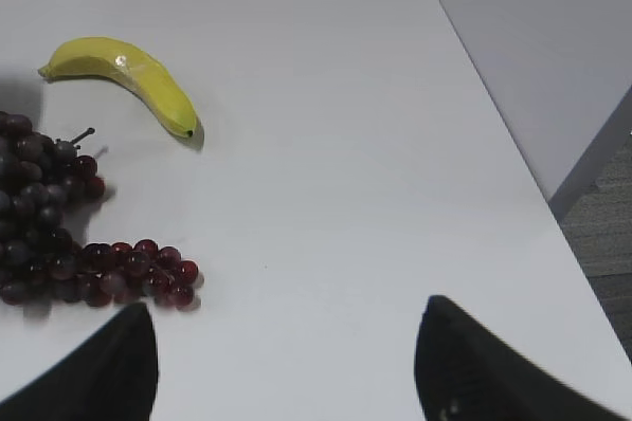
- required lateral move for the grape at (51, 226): left
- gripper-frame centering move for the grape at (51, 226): left 16 centimeters, then down 7 centimeters
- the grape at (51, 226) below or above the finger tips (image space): above
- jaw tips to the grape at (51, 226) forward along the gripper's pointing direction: 23 centimeters
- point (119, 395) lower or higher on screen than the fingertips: lower
